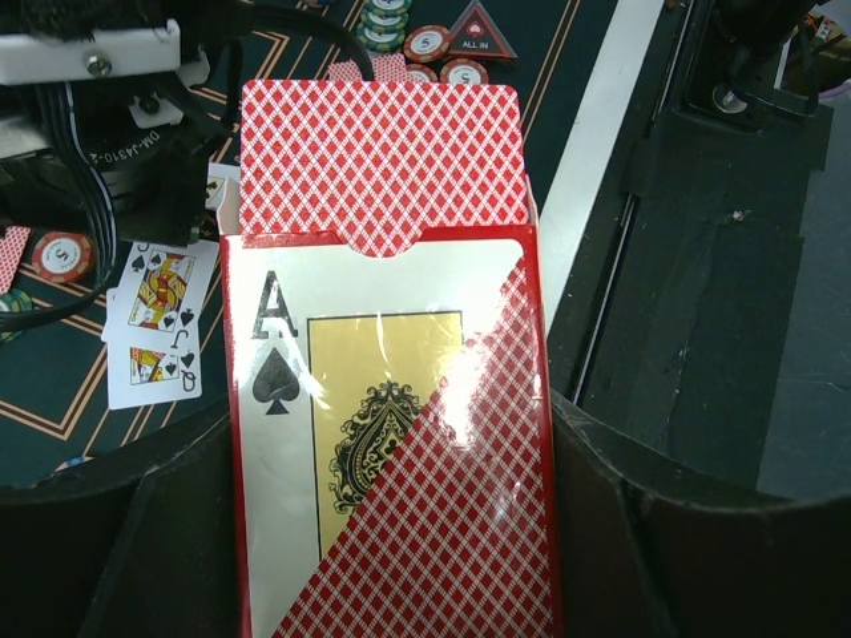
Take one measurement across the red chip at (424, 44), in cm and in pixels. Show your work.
Physical size ≈ 3.8 cm
Edges: (404, 44), (450, 44)
Size in pixels = 450 - 404 = 46 px
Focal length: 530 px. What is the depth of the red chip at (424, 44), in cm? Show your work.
Distance from the camera = focal length × physical size / size in pixels = 530 × 3.8 / 46 = 43.8 cm
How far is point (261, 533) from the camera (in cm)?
9.9
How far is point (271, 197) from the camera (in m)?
0.11
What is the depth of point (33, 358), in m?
0.36
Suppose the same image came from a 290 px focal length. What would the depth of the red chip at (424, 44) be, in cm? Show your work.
Distance from the camera = focal length × physical size / size in pixels = 290 × 3.8 / 46 = 24.0 cm
